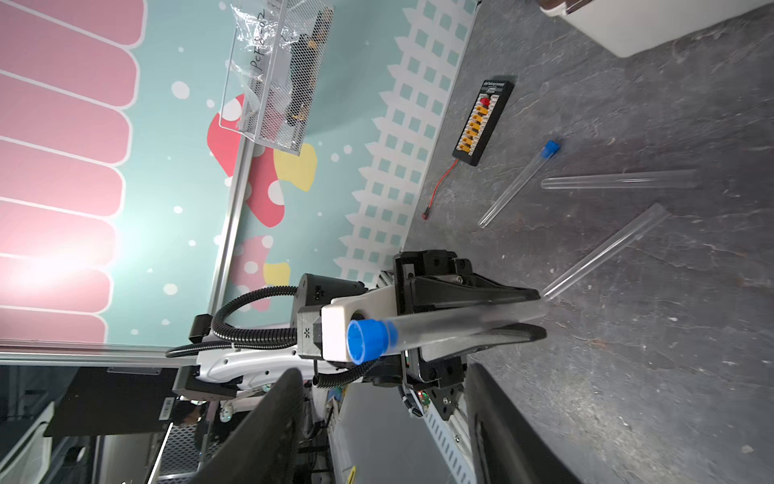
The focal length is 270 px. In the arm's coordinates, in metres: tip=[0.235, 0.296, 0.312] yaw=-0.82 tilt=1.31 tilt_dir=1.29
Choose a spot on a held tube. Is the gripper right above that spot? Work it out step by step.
Held tube: at (460, 323)
Spot straight below the gripper: (721, 399)
Offset right in the image ~ -0.023 m
Offset up in the image ~ 0.032 m
Image right, in the arm's axes = (cos(yaw), sin(yaw)) = (cos(-0.82), sin(-0.82)) = (0.682, -0.731)
Image up, in the arm's axes = (-sin(yaw), cos(yaw)) = (0.731, 0.682)
Move = offset right * image right + offset up * image up = -0.023 * (0.682, -0.731) + 0.032 * (0.731, 0.682) = (0.008, 0.039) m
New position = tip + move = (0.235, 0.296) + (0.008, 0.039) = (0.243, 0.335) m
Length of the move = sqrt(0.008**2 + 0.039**2) = 0.040 m
Lined up (within 0.02 m)? 0.040 >= 0.02, so no
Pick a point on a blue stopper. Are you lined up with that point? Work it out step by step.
Blue stopper: at (366, 340)
Spot straight below the gripper: (721, 399)
Offset right in the image ~ -0.016 m
Offset up in the image ~ 0.018 m
Image right, in the arm's axes = (cos(yaw), sin(yaw)) = (cos(-0.82), sin(-0.82)) = (0.682, -0.731)
Image up, in the arm's axes = (-sin(yaw), cos(yaw)) = (0.731, 0.682)
Move = offset right * image right + offset up * image up = -0.016 * (0.682, -0.731) + 0.018 * (0.731, 0.682) = (0.002, 0.024) m
New position = tip + move = (0.235, 0.296) + (0.002, 0.024) = (0.237, 0.320) m
Length of the move = sqrt(0.002**2 + 0.024**2) = 0.024 m
Lined up (within 0.02 m)? 0.024 >= 0.02, so no
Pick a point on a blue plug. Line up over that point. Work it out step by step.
Blue plug: at (550, 149)
Spot straight below the gripper: (721, 399)
Offset right in the image ~ -0.042 m
Offset up in the image ~ 0.284 m
Image right, in the arm's axes = (cos(yaw), sin(yaw)) = (cos(-0.82), sin(-0.82)) = (0.682, -0.731)
Image up, in the arm's axes = (-sin(yaw), cos(yaw)) = (0.731, 0.682)
Move = offset right * image right + offset up * image up = -0.042 * (0.682, -0.731) + 0.284 * (0.731, 0.682) = (0.179, 0.224) m
New position = tip + move = (0.235, 0.296) + (0.179, 0.224) = (0.414, 0.520) m
Length of the move = sqrt(0.179**2 + 0.224**2) = 0.287 m
Lined up to begin with (within 0.02 m)? 0.287 >= 0.02, so no
